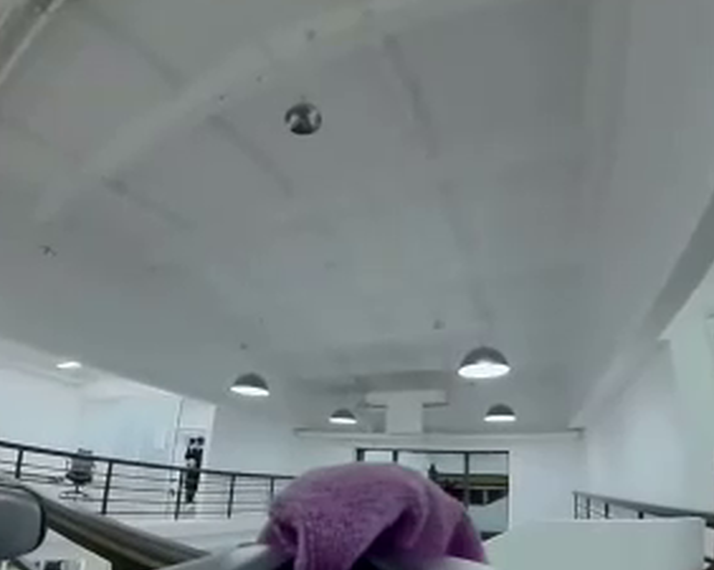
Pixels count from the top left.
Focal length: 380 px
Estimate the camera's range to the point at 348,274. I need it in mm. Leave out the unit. 4632
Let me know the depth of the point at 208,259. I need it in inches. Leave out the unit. 173.7
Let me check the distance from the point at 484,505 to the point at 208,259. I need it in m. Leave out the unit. 6.430
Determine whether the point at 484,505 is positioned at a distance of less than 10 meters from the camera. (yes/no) Yes
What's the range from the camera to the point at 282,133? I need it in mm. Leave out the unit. 2916
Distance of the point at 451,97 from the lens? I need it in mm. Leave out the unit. 2582
